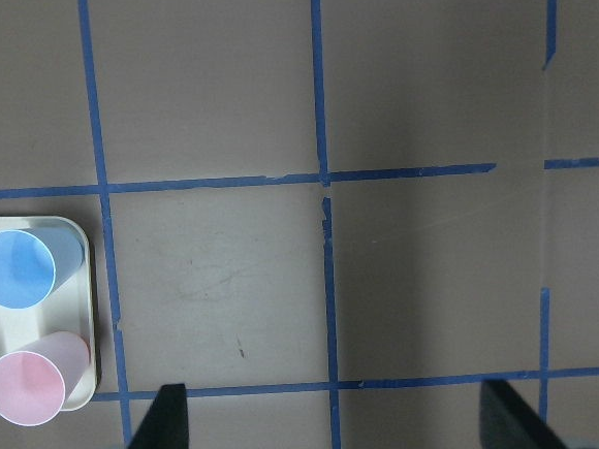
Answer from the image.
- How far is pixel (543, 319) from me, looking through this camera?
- ~54.5 centimetres.
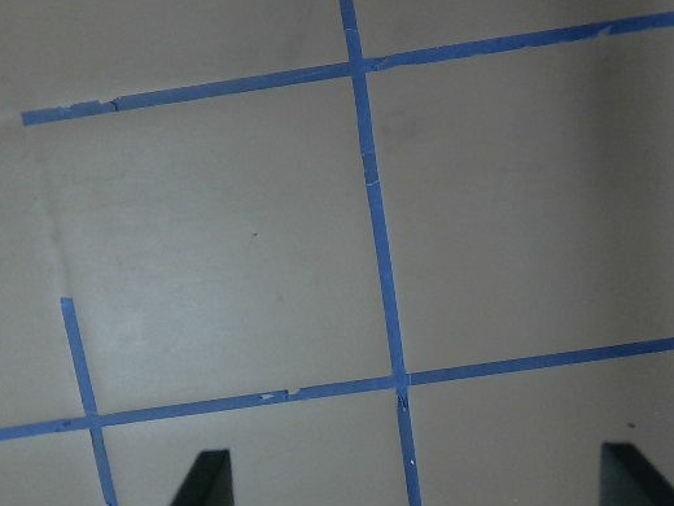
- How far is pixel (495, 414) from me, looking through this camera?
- ~47.3 centimetres.
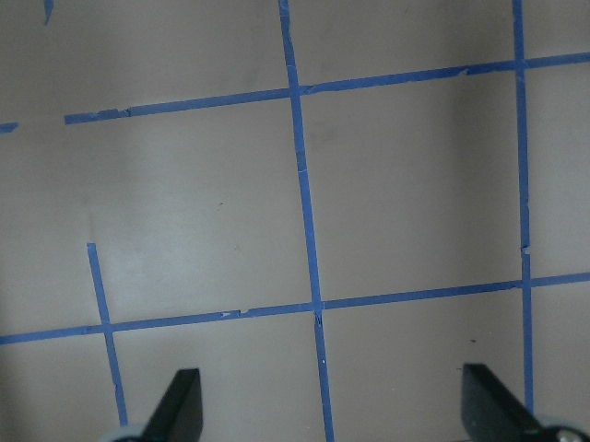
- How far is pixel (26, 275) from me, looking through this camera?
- ~49.1 centimetres.
